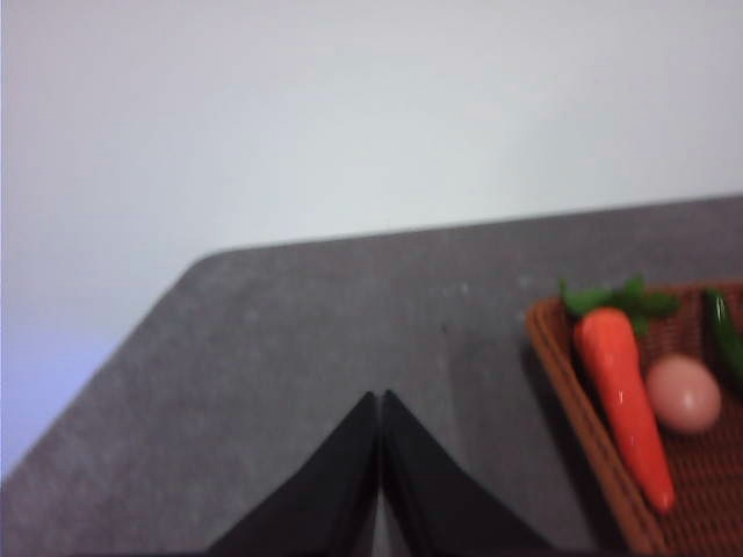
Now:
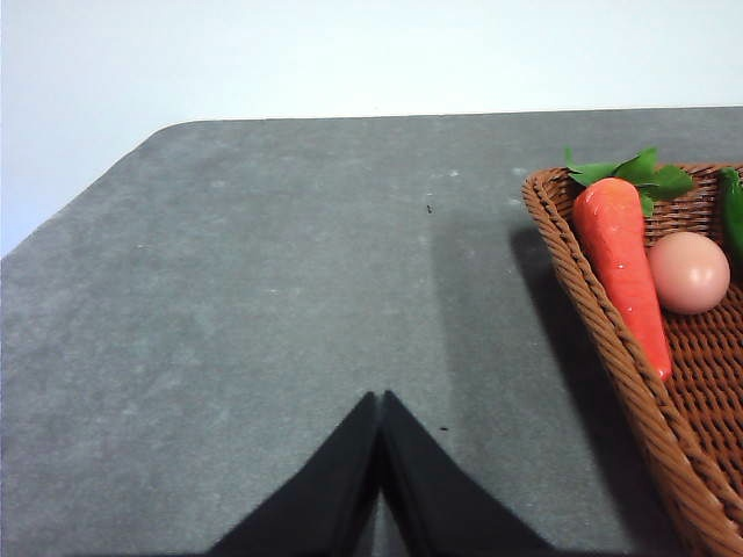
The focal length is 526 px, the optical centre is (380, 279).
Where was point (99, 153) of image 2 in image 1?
[140, 285]
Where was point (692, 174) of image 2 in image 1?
[680, 296]
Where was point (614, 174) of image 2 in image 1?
[607, 303]
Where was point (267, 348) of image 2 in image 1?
hidden
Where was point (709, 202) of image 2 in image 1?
[699, 321]
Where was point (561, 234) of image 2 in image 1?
[562, 370]
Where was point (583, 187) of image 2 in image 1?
[580, 316]
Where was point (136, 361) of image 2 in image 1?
[191, 510]
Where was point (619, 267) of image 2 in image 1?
[618, 399]
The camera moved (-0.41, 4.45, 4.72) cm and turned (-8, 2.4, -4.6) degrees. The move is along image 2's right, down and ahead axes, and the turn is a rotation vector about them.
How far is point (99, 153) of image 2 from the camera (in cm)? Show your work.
In image 1: (140, 285)
Lens distortion: small
With the camera's turn undone = (140, 285) rotated by (8, -2.4, 4.6) degrees = (113, 190)
Disparity in y = 190 - 153 = 37 px
Pixels from centre = 190 - 279 = -89 px
Depth = (focal length * move down - pixels from centre * move ahead) / disparity = (526 * 4.45 - (-89) * 4.72) / 37 = (2340.7 - (-420.08)) / 37 = 2760.78 / 37 = 74.6 cm
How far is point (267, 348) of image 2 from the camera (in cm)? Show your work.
In image 1: hidden, so can't triangulate
Depth by eye ~ 32.8 cm
